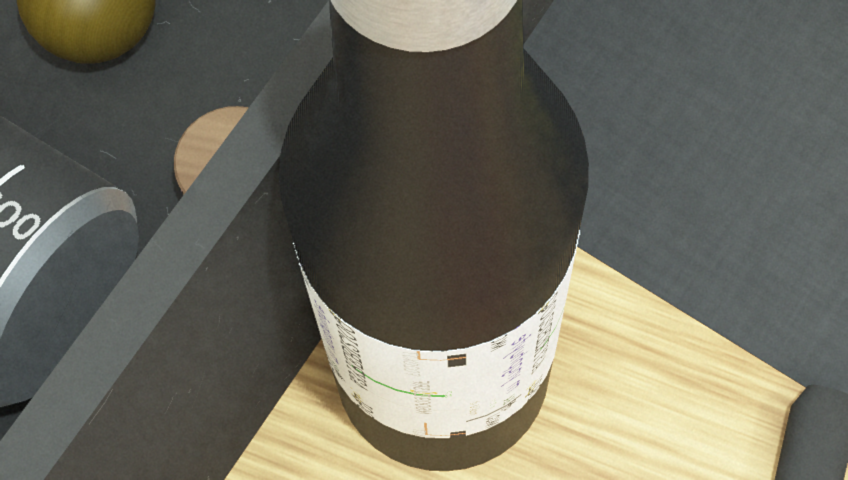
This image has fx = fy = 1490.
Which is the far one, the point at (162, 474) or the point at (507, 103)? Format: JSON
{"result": "point at (162, 474)"}

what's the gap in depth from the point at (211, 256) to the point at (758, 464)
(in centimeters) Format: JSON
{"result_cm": 10.1}

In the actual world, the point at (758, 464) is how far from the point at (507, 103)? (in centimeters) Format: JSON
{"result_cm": 20.0}

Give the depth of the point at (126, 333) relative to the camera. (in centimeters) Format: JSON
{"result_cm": 29.6}

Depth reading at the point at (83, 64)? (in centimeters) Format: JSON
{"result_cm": 44.9}

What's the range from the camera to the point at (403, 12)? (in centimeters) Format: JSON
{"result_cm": 20.1}

